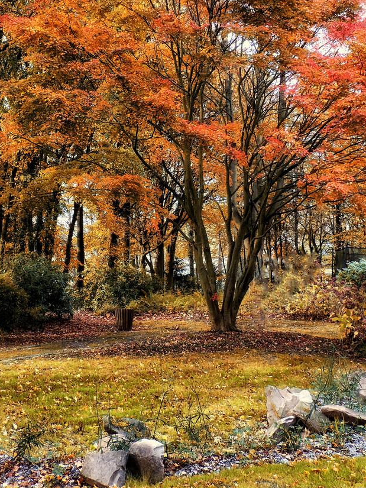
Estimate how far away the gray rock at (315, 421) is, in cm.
481.6
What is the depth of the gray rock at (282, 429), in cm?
475.4
